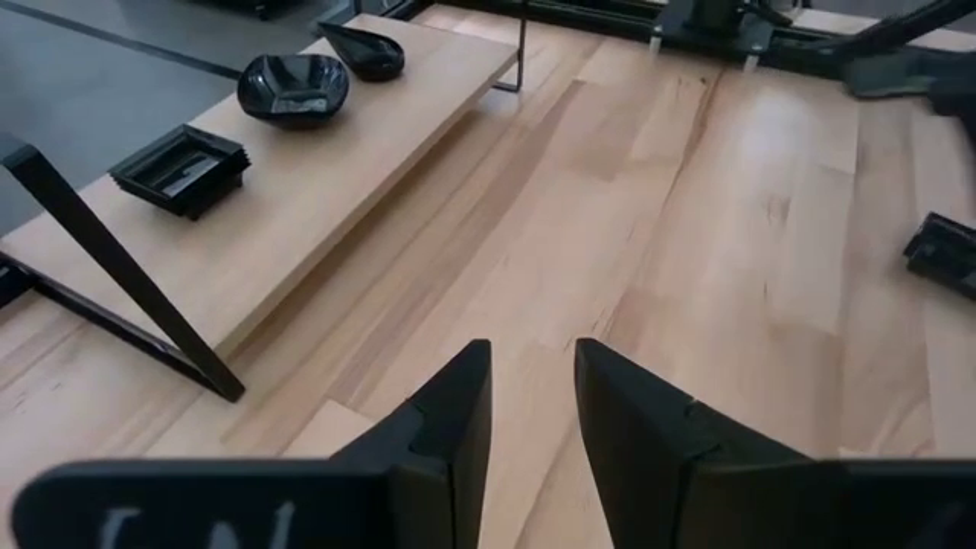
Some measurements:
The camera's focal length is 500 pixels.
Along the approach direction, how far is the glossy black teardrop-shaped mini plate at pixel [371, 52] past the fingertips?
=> 38.7 centimetres
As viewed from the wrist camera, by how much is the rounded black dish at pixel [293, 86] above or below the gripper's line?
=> up 6.6 centimetres
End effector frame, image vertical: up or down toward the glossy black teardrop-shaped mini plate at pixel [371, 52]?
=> up
